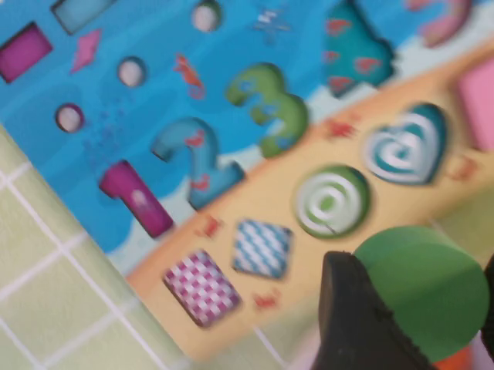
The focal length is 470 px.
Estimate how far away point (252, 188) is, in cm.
20.9
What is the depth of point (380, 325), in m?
0.076
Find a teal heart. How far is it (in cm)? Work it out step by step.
Position in the image: (404, 153)
Opposite edges: (365, 144), (446, 144)
Size in pixels = 446 − 365 = 81 px
Real size ≈ 3.4 cm
Distance from the camera = focal length × real size ÷ size in pixels = 470 × 3.4 ÷ 81 = 19.7 cm
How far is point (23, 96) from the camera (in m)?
0.205
